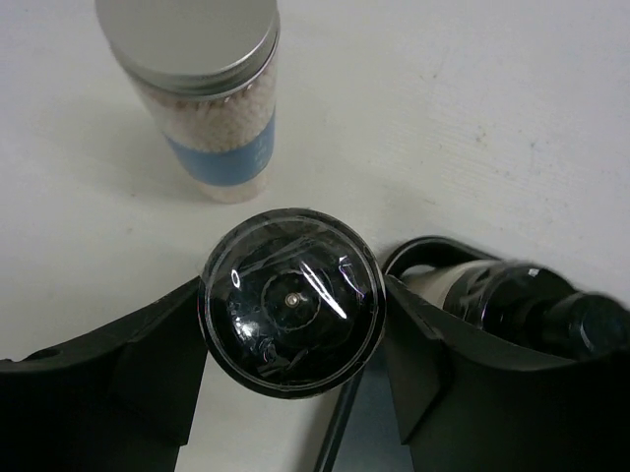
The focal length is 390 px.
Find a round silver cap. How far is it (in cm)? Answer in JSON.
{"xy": [184, 46], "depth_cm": 11.9}
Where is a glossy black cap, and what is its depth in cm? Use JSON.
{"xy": [291, 292], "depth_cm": 12.8}
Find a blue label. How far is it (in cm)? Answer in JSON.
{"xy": [237, 166], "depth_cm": 19.6}
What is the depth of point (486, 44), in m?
0.303
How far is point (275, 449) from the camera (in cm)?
24.1
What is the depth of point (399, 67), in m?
0.292
